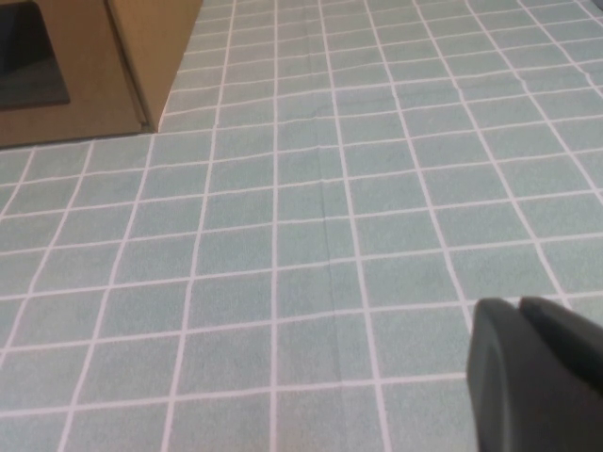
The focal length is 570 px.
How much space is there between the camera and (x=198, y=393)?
0.787 feet

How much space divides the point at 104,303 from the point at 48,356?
0.116 ft

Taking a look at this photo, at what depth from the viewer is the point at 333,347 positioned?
250 mm

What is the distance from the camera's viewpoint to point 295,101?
421 mm

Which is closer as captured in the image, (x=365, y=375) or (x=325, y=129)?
(x=365, y=375)

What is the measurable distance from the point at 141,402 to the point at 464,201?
0.643ft

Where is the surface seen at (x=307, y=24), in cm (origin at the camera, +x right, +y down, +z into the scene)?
(1.3, -19.1, 52.5)

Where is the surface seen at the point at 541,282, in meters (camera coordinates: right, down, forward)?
(0.115, 0.024, 0.267)

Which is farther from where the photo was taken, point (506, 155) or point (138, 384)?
point (506, 155)

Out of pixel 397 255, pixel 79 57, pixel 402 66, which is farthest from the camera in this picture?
pixel 402 66

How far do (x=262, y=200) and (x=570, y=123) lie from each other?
0.659 ft

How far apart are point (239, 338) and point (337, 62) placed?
28.1 cm

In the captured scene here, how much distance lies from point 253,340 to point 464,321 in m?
0.094

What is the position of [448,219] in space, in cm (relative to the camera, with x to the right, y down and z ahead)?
(8.3, -0.7, 30.6)

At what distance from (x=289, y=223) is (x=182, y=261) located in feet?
0.204

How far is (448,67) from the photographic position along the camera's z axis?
1.430 feet

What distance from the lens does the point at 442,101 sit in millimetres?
399

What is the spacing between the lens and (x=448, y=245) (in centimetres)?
29.2

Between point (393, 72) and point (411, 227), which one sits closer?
point (411, 227)

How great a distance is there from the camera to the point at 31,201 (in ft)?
1.166

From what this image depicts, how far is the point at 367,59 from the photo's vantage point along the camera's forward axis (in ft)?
1.506

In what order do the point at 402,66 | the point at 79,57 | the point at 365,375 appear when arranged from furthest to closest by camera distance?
the point at 402,66
the point at 79,57
the point at 365,375

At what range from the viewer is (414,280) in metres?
0.276
